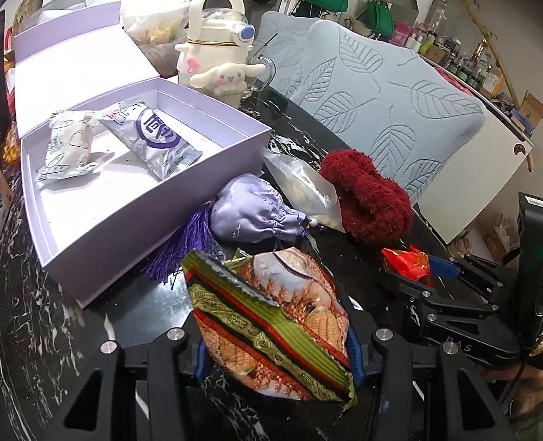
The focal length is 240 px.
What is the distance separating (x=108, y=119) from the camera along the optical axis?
0.18m

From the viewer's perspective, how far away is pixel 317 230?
0.733ft

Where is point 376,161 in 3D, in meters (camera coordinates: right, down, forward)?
(0.204, -0.118, 0.420)

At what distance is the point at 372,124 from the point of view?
41.6 centimetres

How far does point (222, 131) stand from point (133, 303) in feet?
0.66

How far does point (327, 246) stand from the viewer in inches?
8.39

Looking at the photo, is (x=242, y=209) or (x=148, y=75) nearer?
(x=242, y=209)

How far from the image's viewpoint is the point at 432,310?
13.0 centimetres

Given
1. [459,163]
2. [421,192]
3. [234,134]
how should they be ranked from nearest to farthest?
[234,134] < [421,192] < [459,163]

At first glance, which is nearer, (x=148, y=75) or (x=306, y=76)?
(x=148, y=75)

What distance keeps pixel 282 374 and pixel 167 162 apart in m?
0.21

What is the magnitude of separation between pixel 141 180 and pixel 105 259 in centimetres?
10.8

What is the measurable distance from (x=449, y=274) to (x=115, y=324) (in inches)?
11.30

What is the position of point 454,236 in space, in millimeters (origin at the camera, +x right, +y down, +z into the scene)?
(1275, 100, 1276)

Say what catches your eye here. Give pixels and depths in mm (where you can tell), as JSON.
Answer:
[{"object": "clear plastic bag", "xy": [309, 187]}, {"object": "open lavender box", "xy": [156, 213], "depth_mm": 153}, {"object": "cream cartoon-dog bottle", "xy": [217, 52], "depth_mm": 226}, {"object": "silver packet", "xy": [156, 141], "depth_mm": 199}, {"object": "dark red fluffy scrunchie", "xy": [367, 198], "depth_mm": 187}, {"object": "black marble table", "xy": [48, 332]}]

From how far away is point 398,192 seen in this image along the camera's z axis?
0.627ft

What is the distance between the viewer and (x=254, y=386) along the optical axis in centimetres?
7.1

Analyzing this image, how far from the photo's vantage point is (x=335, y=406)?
122 millimetres
